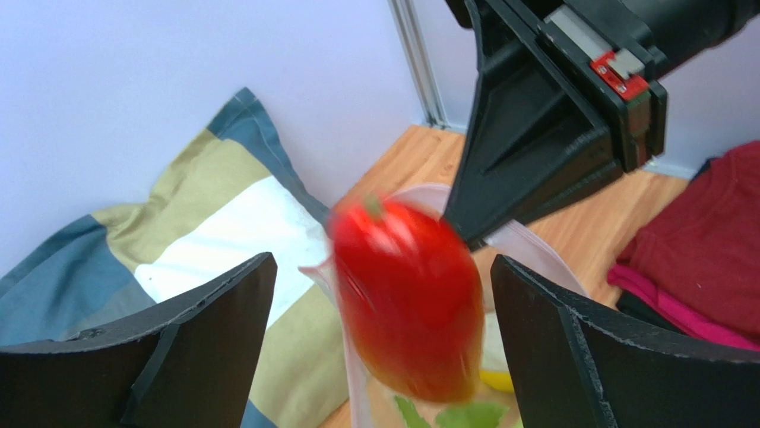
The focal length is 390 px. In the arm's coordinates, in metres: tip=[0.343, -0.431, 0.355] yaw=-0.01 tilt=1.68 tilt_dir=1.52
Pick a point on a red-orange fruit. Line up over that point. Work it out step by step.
Red-orange fruit: pixel (406, 299)
Where the gripper would land: (383, 266)
Error right in the image ≈ 0.007 m
Error up in the image ≈ -0.014 m
Image right, in the arm's axes = (cos(yaw), sin(yaw)) = (cos(-0.01), sin(-0.01)) = (1.000, -0.010)
Image up, in the arm's axes = (-sin(yaw), cos(yaw)) = (0.010, 1.000)
Move = error right × image right + error up × image up = 0.007 × (1.000, -0.010) + (-0.014) × (0.010, 1.000) = (0.007, -0.014) m
Goal = tip + move = (0.343, -0.431) + (0.007, -0.014) = (0.350, -0.445) m
Distance to move = √(0.007² + (-0.014)²) = 0.016 m
Lined up before the move (within 0.02 m)? 0.016 < 0.02, so yes
